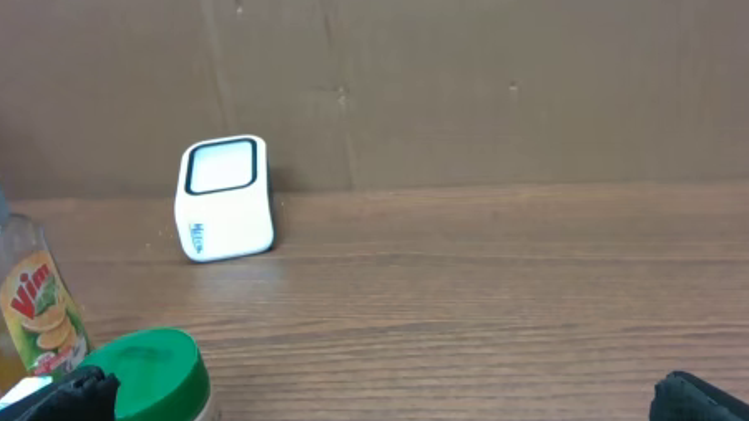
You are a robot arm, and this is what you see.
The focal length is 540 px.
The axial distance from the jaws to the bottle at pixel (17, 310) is 194 mm.
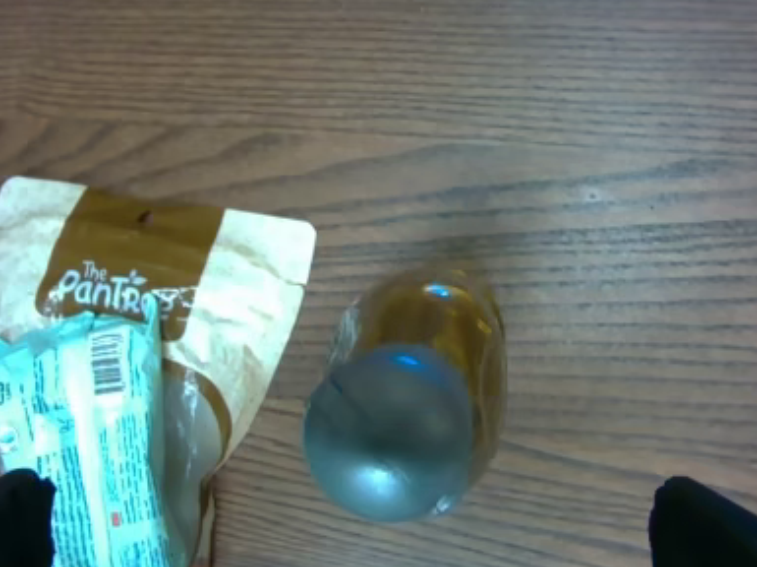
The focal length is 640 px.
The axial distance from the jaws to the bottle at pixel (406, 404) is 21 mm.
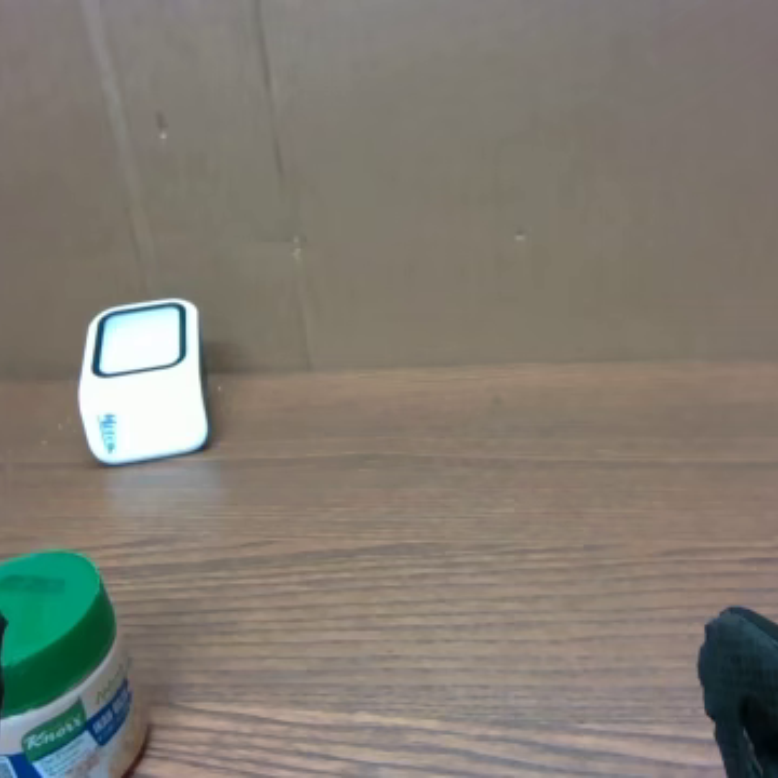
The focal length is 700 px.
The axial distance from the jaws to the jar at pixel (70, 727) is 108 mm.
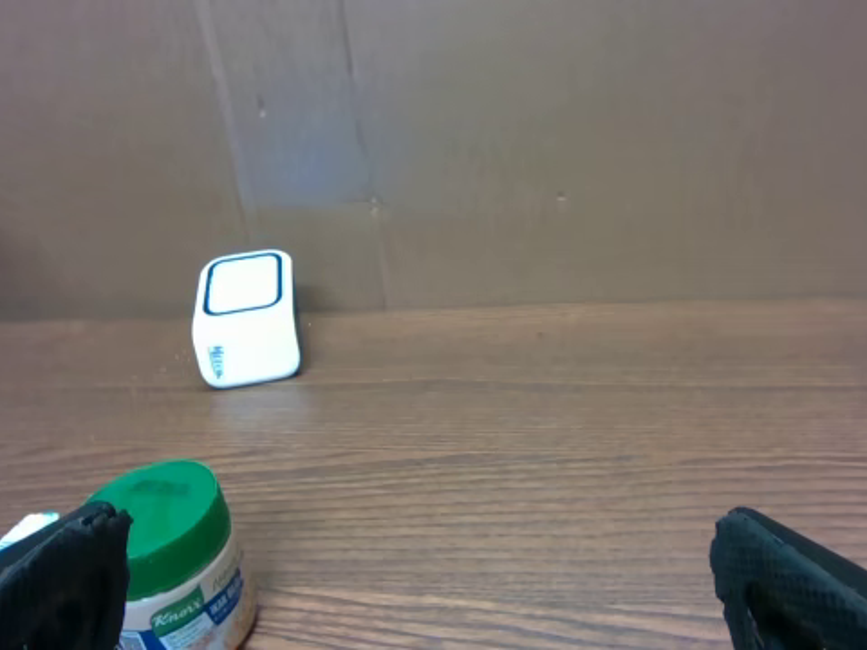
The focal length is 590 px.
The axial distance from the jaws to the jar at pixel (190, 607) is 110 mm.
